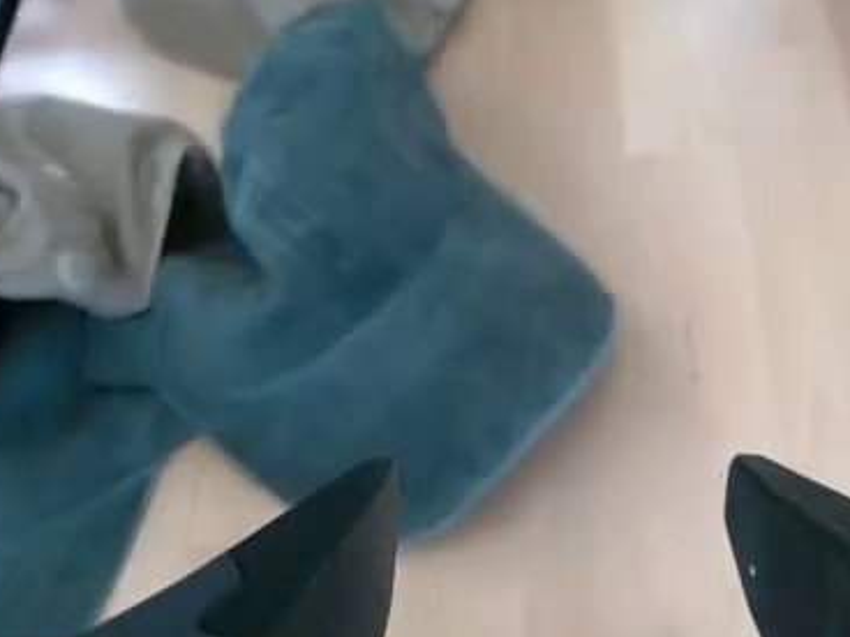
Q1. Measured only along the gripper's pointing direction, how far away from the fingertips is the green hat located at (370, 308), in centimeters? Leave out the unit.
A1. 17.2

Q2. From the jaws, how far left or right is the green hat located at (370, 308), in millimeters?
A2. left by 51

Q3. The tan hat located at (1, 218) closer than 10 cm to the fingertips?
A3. No

